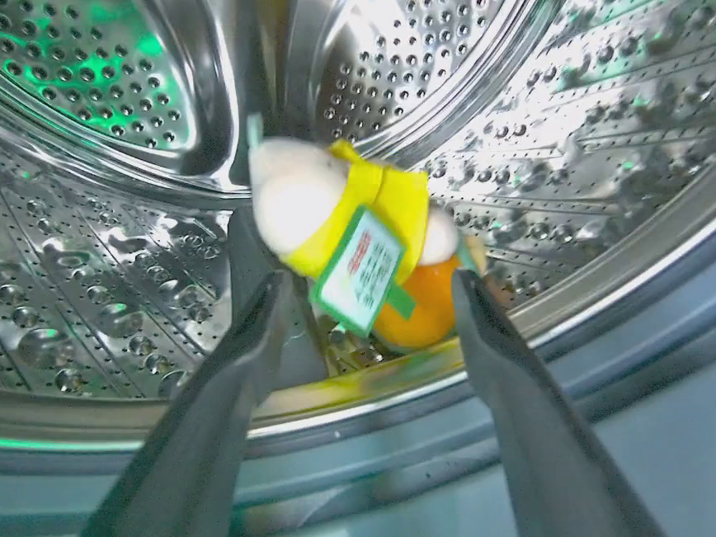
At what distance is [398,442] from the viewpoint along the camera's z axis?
146 mm

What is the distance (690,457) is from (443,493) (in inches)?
2.94

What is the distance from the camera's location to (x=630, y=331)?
0.442 ft

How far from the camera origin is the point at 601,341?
0.456 ft

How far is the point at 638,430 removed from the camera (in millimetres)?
121

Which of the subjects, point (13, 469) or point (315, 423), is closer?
point (13, 469)

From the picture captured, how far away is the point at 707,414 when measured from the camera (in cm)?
11.2

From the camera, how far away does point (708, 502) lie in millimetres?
102

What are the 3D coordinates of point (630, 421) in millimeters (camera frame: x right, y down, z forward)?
(87, 49, 124)

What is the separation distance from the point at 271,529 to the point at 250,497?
0.48 inches

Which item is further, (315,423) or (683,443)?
(315,423)

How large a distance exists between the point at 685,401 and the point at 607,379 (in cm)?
2.2

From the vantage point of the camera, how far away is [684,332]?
125 mm

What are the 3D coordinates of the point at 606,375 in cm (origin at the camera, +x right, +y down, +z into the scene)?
(8.5, 3.7, 13.3)

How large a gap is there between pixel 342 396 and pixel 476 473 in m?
0.06

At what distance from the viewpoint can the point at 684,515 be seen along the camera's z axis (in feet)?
0.34
